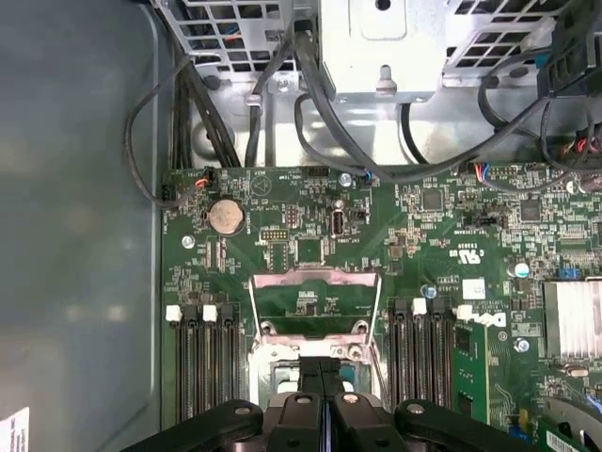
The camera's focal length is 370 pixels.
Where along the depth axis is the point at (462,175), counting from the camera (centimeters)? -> 22.2 cm.
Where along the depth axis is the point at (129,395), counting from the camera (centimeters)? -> 18.5 cm.
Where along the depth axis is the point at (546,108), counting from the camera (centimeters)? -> 21.4 cm.
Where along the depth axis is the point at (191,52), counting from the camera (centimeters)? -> 21.1 cm.
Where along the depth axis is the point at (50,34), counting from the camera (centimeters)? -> 13.1 cm.
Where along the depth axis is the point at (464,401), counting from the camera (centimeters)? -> 19.7 cm.
